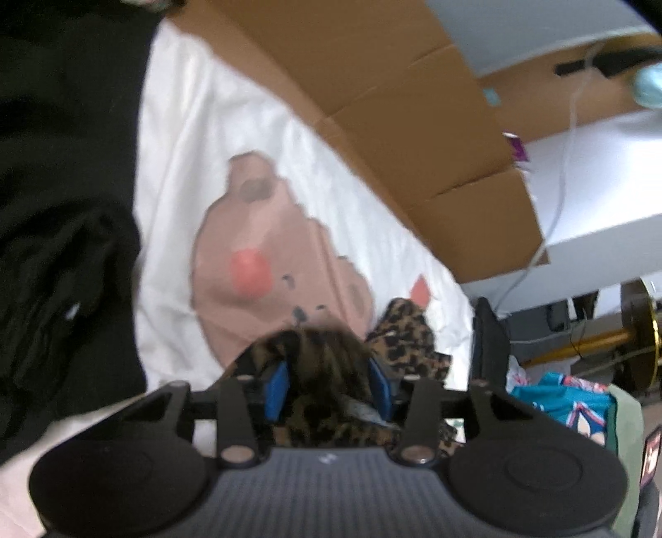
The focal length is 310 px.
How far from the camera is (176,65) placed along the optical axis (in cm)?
17.0

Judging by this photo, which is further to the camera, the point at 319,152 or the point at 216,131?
the point at 319,152

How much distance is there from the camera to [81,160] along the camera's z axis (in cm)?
9.5

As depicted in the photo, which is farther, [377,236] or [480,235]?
[480,235]

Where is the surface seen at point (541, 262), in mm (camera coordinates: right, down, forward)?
(421, -56, 492)

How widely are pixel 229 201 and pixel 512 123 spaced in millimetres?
748

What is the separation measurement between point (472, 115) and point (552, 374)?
2.198 feet

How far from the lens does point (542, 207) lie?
519 millimetres

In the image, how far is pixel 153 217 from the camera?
14.8 centimetres

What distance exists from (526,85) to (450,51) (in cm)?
39.3

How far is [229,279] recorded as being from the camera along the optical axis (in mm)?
193

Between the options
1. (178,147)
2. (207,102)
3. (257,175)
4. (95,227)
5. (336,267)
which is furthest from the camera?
(336,267)

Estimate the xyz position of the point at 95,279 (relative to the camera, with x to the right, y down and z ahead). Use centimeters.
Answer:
(-9.6, -0.5, 9.9)

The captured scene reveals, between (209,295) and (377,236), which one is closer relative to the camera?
(209,295)

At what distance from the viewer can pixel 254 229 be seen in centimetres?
22.3

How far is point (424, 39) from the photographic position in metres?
0.28

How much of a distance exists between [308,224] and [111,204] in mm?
188

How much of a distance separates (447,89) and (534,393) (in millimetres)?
702

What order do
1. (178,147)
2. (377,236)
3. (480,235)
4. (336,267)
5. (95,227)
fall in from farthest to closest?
(480,235) → (377,236) → (336,267) → (178,147) → (95,227)

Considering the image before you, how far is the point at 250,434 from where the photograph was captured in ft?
0.21

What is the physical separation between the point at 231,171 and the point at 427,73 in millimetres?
308

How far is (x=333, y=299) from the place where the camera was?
27.8 cm

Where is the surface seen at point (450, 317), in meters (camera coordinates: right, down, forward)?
(0.210, 0.046, 0.490)
